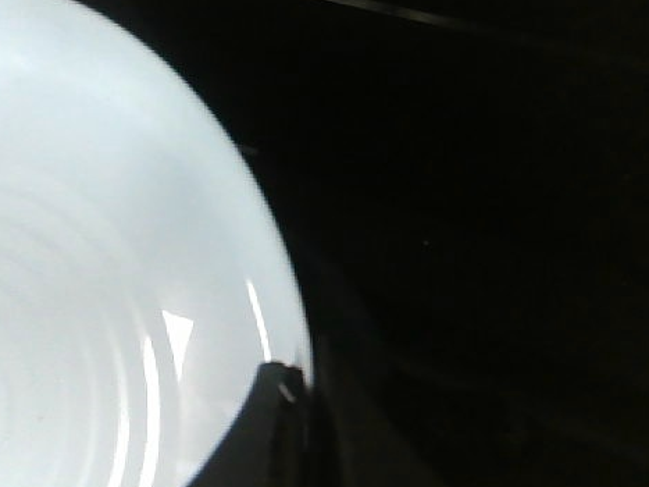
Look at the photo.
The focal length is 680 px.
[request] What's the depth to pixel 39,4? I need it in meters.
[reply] approximately 0.130 meters
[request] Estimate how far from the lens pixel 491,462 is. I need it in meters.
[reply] approximately 0.174 meters
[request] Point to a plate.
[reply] 22,298
